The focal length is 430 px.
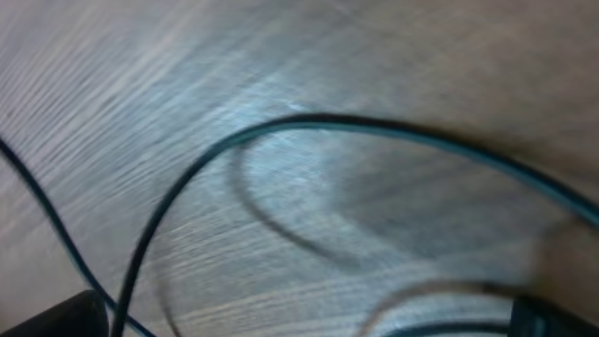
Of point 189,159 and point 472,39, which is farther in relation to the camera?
point 189,159

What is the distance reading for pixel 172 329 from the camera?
18.4 cm

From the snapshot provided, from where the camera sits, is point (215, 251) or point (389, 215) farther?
point (215, 251)

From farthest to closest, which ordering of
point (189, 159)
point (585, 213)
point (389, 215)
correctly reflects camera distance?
point (189, 159) → point (389, 215) → point (585, 213)

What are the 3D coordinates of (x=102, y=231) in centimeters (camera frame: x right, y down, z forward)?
(-8.7, 2.8, 19.1)

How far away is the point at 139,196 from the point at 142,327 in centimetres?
6.6

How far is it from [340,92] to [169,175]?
7.7 centimetres

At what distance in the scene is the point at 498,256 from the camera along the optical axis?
0.340ft

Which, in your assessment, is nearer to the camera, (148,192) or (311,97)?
(311,97)

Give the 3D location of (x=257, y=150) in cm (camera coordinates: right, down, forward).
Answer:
(-1.3, -0.6, 13.4)

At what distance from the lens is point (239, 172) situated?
0.14 m

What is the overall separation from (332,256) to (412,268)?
2.5 cm

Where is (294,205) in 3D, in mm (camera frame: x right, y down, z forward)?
(-1, 11, 132)

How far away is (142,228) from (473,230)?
0.423 ft

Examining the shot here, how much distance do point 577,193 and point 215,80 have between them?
0.10 metres

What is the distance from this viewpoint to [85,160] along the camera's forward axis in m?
0.18

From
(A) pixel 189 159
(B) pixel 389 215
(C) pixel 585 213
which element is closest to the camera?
(C) pixel 585 213

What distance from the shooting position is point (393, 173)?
0.368ft

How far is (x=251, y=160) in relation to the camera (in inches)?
5.37

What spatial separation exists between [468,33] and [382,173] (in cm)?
4.1

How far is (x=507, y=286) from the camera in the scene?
0.10 m

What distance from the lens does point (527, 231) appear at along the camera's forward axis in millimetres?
98

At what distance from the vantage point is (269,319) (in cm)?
15.1
